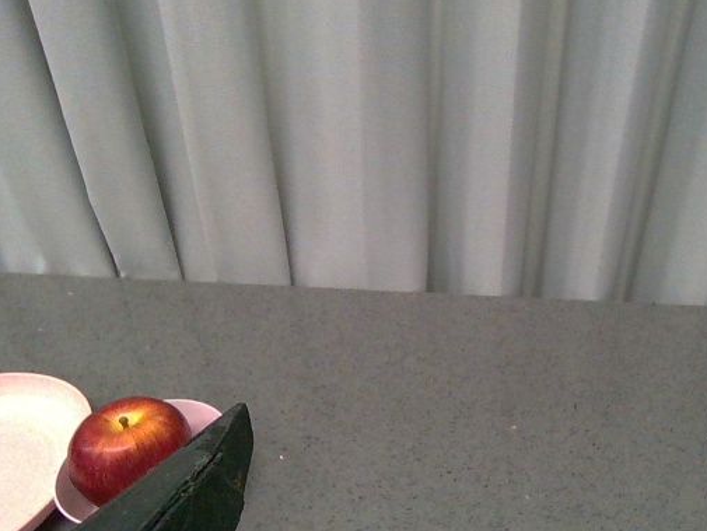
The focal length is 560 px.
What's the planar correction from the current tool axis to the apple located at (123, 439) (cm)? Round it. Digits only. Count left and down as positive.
22, 21
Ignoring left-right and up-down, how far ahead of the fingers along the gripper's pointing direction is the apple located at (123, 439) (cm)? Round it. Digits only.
20
